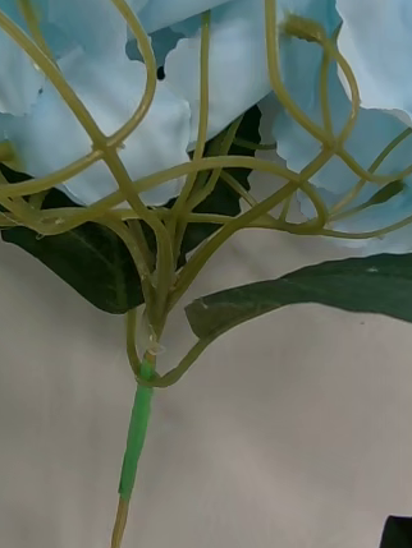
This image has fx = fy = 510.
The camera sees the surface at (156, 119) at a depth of 92 mm.
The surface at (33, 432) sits 148 mm from the camera.
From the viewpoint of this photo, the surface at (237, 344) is 148 mm away.
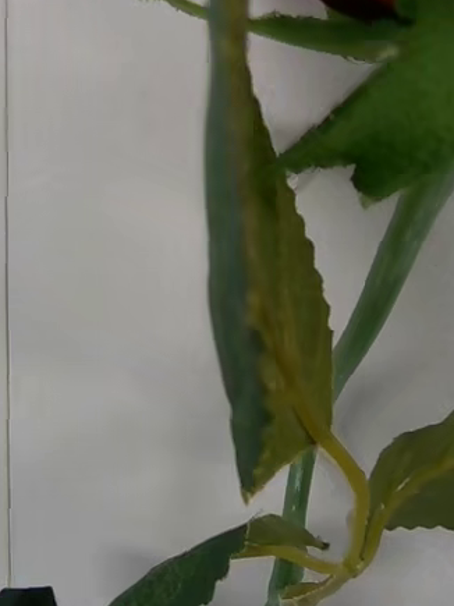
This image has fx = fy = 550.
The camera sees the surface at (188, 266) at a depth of 102 mm.
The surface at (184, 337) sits 106 mm from the camera.
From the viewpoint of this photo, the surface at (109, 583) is 127 mm away.
